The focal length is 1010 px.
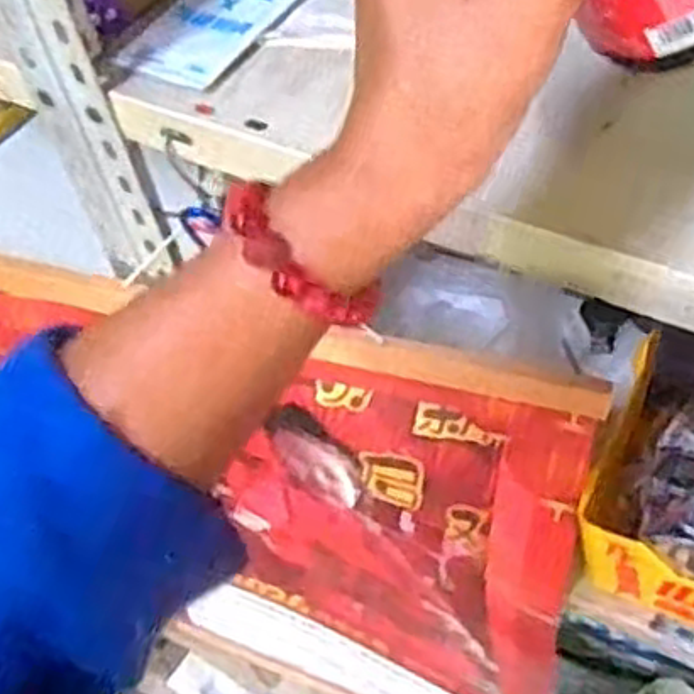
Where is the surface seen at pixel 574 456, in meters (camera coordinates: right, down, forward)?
(0.128, 0.058, 0.573)

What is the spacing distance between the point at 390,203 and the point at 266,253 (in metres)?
0.037

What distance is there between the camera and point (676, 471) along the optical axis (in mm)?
583

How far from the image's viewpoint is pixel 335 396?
0.606 m

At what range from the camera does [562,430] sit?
56.6 cm

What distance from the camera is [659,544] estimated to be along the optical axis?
1.879 ft

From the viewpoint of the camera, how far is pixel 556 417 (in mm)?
563

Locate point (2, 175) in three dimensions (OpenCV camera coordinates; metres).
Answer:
(-0.334, -0.172, 1.010)

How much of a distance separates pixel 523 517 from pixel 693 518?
9.8cm

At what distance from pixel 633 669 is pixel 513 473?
3.662 feet

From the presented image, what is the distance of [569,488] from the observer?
58.5 centimetres

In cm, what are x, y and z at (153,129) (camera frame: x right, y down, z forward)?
(-9.3, -10.6, 49.1)

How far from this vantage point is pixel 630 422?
0.631 meters

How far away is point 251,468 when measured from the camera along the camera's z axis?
2.471 ft

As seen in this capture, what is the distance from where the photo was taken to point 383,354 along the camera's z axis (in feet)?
1.890

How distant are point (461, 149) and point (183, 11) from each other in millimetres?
294

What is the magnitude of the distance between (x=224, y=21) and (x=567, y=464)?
30.5cm

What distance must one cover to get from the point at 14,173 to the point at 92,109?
0.551 metres
